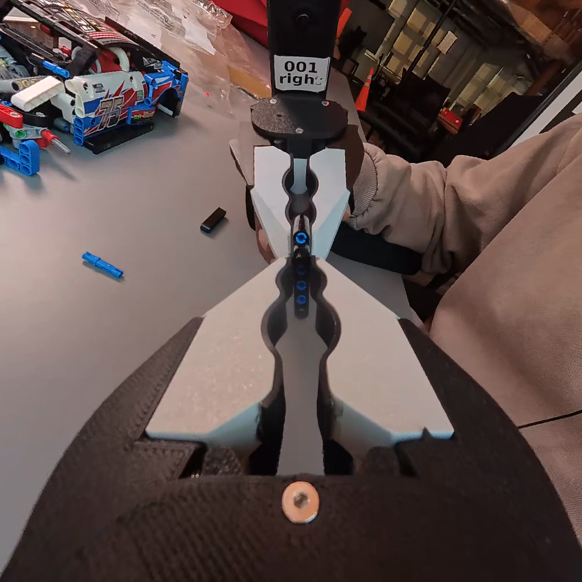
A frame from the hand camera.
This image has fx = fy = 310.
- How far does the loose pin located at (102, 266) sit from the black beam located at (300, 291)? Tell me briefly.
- Straight line: 13.2 centimeters.
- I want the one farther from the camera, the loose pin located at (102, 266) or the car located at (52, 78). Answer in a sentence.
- The car lies farther out.
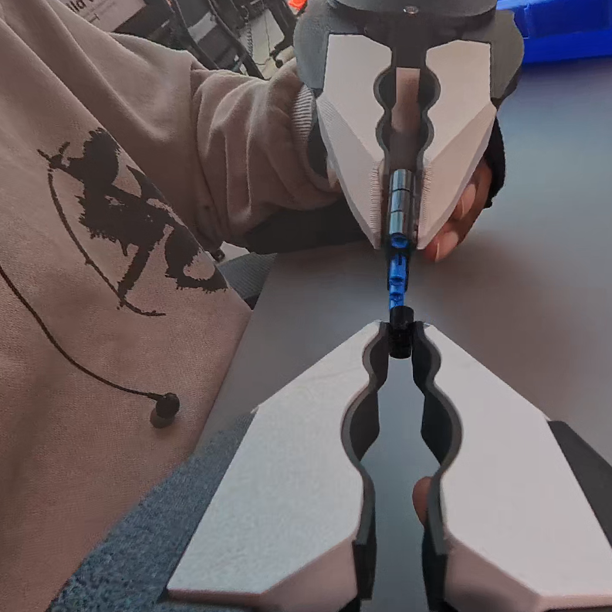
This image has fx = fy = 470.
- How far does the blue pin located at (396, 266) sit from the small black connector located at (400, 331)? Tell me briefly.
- Straight line: 1.9 centimeters.
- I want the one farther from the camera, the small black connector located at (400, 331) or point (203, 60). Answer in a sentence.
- Point (203, 60) lies farther out.
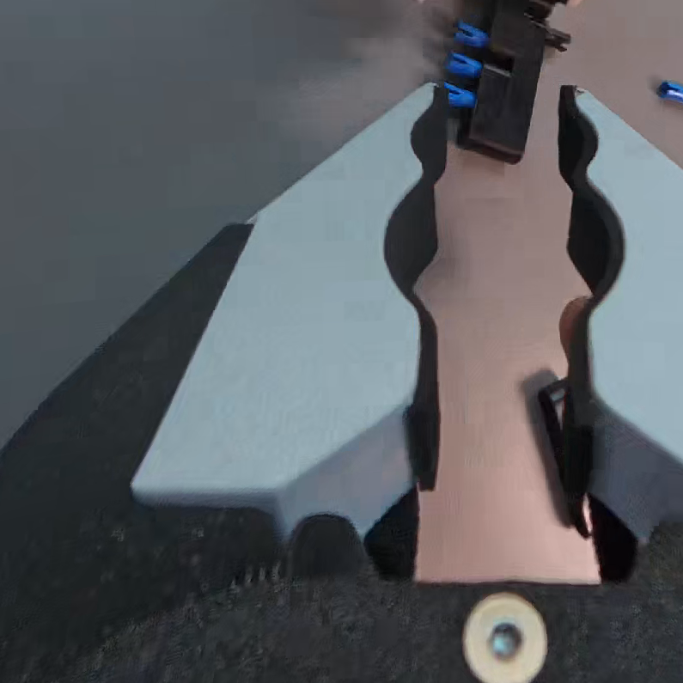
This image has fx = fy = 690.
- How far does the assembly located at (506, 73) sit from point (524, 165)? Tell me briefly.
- Straight line: 2.5 centimeters.
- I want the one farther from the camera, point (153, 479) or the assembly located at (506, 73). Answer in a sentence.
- The assembly located at (506, 73) lies farther out.
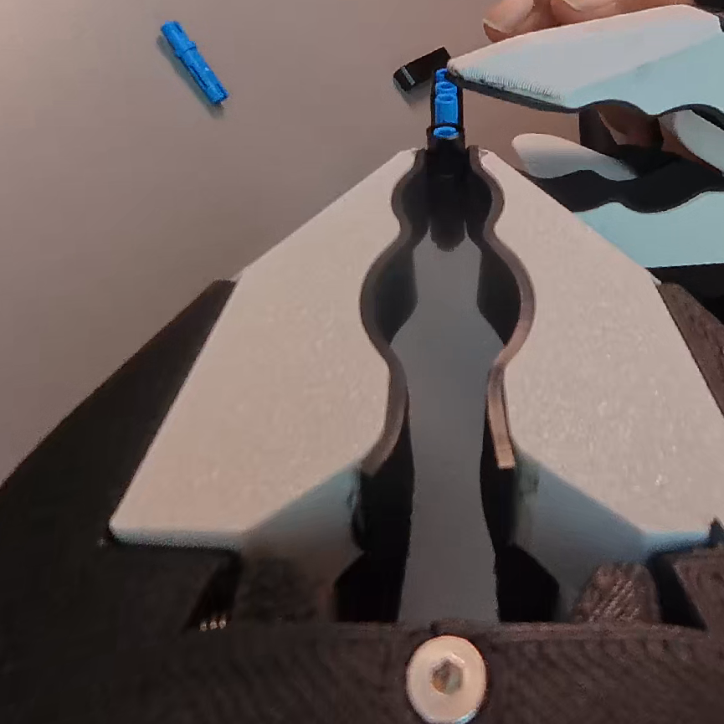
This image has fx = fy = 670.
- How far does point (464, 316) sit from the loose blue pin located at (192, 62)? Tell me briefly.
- Straight line: 11.3 centimeters.
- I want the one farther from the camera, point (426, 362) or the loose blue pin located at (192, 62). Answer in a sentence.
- Point (426, 362) lies farther out.
